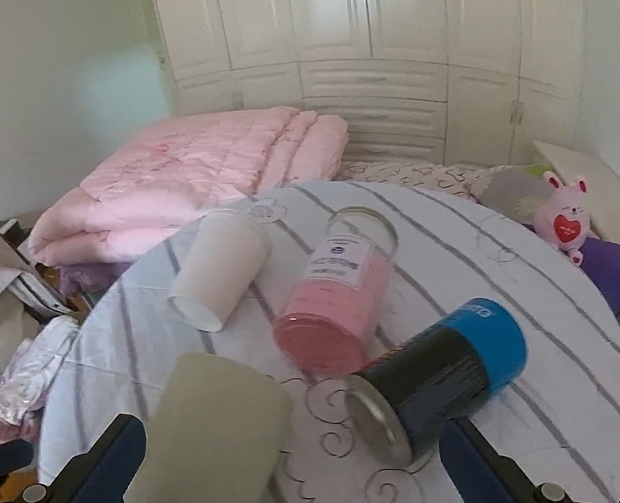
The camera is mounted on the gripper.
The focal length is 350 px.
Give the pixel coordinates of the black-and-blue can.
<440, 385>

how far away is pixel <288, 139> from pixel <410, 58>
It comes to 0.936 m.

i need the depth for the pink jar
Its depth is about 0.218 m.

